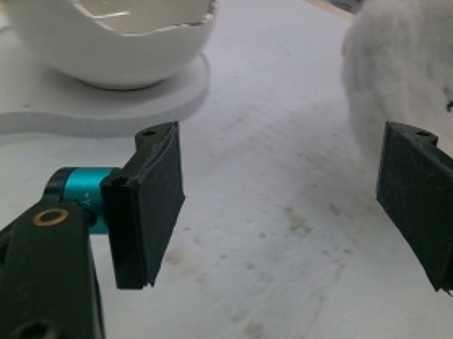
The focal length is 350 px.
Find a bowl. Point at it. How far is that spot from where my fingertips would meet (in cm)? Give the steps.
Where the fingertips would meet: at (280, 167), depth ≈ 11.4 cm
Bowl: at (109, 8), depth ≈ 27.3 cm
Forward = object depth − fingertip depth = 27.3 − 11.4 = 15.9 cm
Right of the fingertips ≈ -11.9 cm
Down from the fingertips ≈ -11.3 cm
Straight-line distance = √(forward² + right² + down²) = √(15.9² + (-11.9)² + (-11.3)²) = 22.8 cm
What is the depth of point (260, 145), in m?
0.261
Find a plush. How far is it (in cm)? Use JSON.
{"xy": [411, 83], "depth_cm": 21.1}
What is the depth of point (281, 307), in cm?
16.9
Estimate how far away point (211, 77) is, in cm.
32.1
